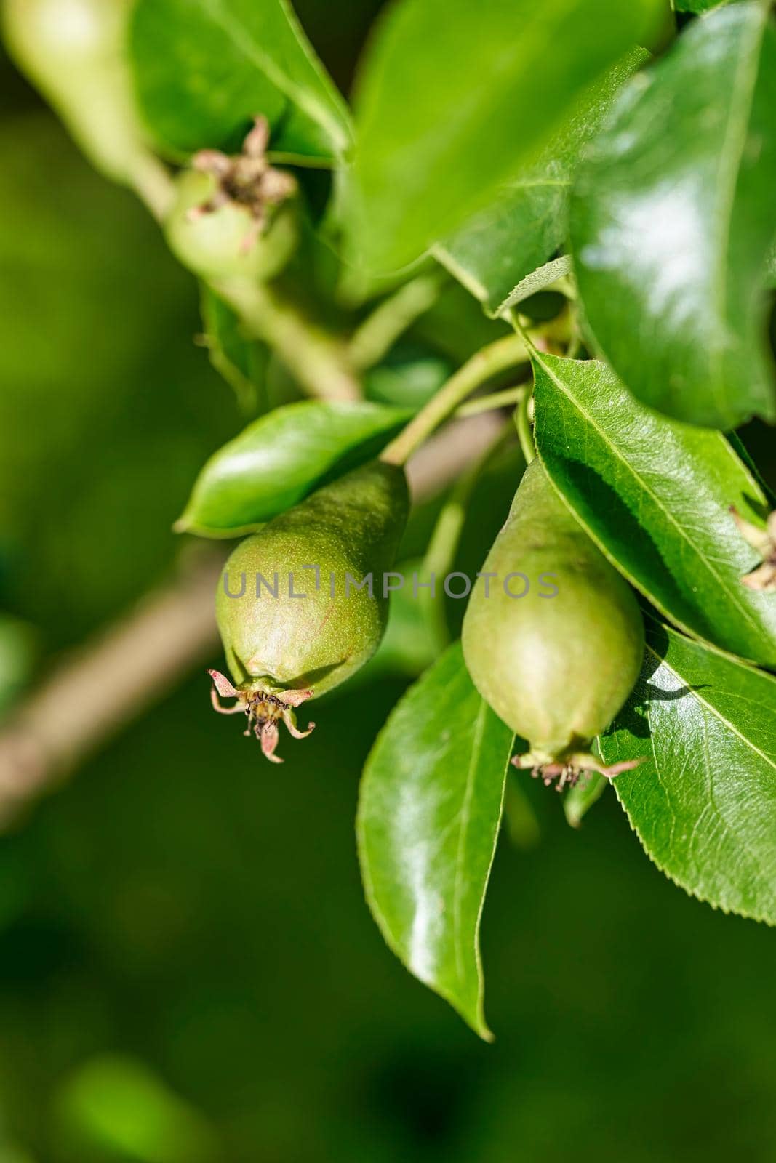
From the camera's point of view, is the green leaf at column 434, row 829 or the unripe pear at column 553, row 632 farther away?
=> Looks like the green leaf.
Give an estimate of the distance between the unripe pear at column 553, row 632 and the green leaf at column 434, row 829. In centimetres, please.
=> That's roughly 5.5 centimetres.
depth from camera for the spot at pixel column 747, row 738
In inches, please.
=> The spot at pixel column 747, row 738 sits about 9.2 inches away.
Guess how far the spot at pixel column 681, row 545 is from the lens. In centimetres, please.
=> Its depth is about 22.3 centimetres.
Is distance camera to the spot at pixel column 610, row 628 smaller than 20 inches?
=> yes
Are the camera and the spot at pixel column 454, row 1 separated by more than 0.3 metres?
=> no
